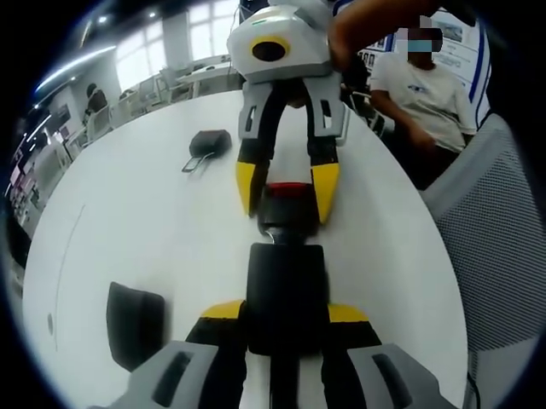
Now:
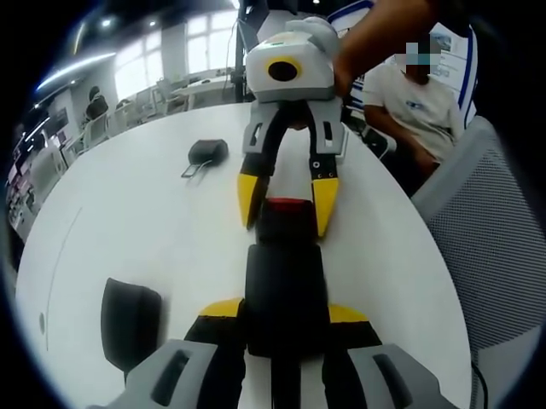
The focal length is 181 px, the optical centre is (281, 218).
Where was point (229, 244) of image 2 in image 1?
[230, 244]
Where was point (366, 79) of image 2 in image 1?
[374, 66]
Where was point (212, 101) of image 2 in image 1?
[217, 88]
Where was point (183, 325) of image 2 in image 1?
[185, 327]
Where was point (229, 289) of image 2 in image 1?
[231, 291]
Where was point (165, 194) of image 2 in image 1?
[167, 190]
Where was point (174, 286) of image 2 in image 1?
[176, 288]
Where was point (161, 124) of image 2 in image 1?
[165, 114]
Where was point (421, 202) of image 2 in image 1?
[433, 200]
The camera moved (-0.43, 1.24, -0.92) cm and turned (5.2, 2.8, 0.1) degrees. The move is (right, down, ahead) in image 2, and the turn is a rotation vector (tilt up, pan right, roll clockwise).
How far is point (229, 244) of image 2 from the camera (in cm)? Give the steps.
Match in image 1: (230, 244)
Lens distortion: small
Corrected for the turn = (230, 244) rotated by (-5.2, -2.8, -0.1) degrees = (219, 262)
Parallax in y = 262 - 244 = 18 px
Pixels from centre = 262 - 218 = 44 px
Depth = (focal length · move down - pixels from centre · move ahead) / parallax = (181 · 1.24 - 44 · (-0.92)) / 18 = (224.44 - (-40.48)) / 18 = 264.92 / 18 = 14.7 cm
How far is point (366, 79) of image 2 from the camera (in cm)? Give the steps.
Match in image 1: (374, 66)
Lens distortion: too large to triangulate
Depth by eye ≈ 57.1 cm
